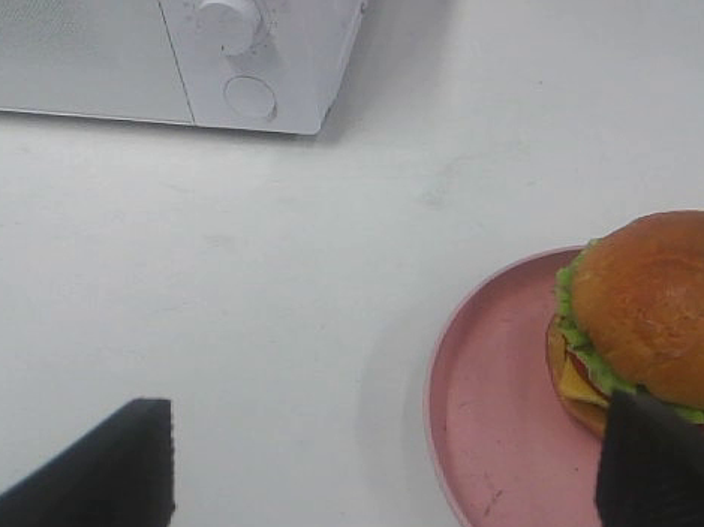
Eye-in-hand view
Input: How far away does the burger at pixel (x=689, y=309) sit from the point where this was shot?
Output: Looks like 31.7 cm.
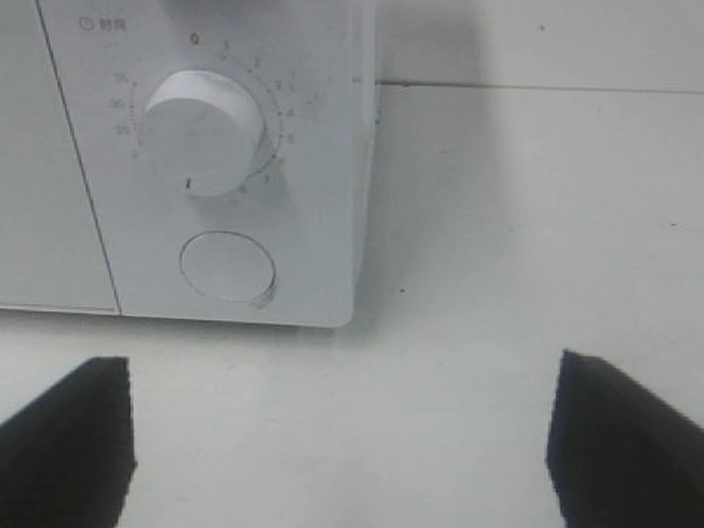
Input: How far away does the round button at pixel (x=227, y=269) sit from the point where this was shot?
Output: Looks like 28.1 cm.
